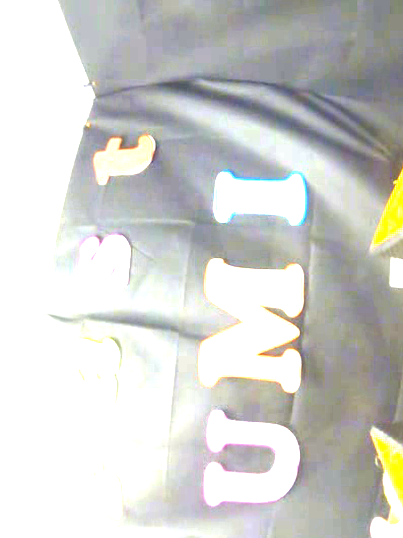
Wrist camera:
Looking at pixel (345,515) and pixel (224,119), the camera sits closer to pixel (345,515).
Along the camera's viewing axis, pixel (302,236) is 92cm out.
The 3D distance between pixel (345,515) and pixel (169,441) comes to 68cm.
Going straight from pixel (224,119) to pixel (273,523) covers 129cm.
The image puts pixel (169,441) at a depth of 95cm.
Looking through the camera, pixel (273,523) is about 77cm away.
